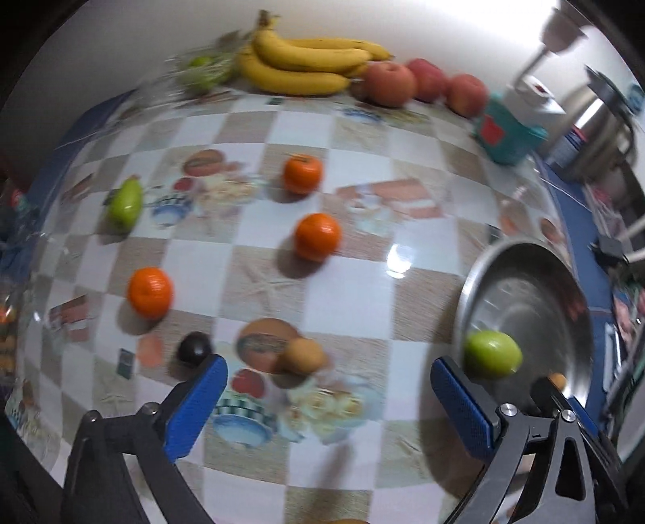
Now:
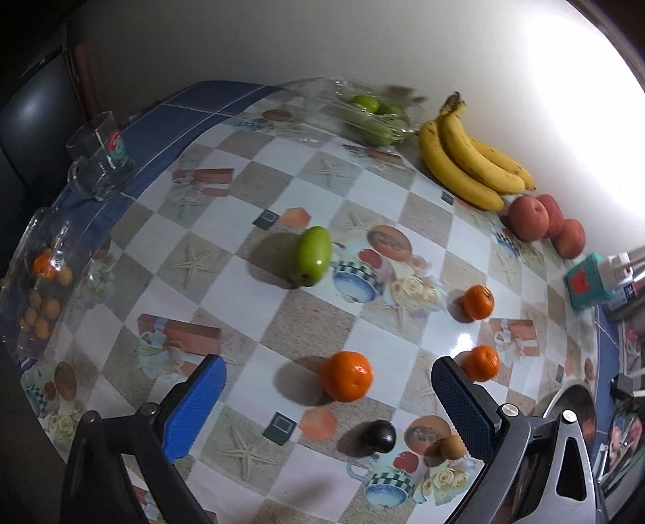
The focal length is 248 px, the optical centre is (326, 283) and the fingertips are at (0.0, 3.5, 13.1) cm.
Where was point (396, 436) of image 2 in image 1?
[216, 349]
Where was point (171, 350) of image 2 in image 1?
[64, 326]
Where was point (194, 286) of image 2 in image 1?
[72, 271]
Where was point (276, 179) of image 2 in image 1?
[118, 163]
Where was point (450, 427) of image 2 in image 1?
[296, 331]
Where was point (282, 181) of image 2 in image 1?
[121, 162]
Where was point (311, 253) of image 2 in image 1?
[119, 203]
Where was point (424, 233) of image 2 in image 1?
[239, 140]
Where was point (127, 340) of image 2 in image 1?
[46, 334]
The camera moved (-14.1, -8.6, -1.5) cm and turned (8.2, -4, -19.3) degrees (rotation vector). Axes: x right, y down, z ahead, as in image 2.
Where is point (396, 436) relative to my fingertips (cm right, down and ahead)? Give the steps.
In image 1: (216, 349)
Lens distortion: too large to triangulate
Depth ≈ 16.8 cm
Right of the camera ≈ 5.7 cm
Down from the camera ≈ 12.4 cm
Offset = (right, down, depth) - fingertips = (5.7, 12.4, 16.8) - (0.0, 3.5, 13.1) = (5.7, 8.9, 3.7) cm
Between the fingers? no
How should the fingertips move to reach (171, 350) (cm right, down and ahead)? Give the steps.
In image 1: (64, 326)
Lens distortion: too large to triangulate
Depth ≈ 18.6 cm
Right of the camera ≈ -13.9 cm
Down from the camera ≈ 6.0 cm
Offset = (right, down, depth) - fingertips = (-13.9, 6.0, 18.6) - (0.0, 3.5, 13.1) = (-13.9, 2.5, 5.5) cm
Between the fingers? no
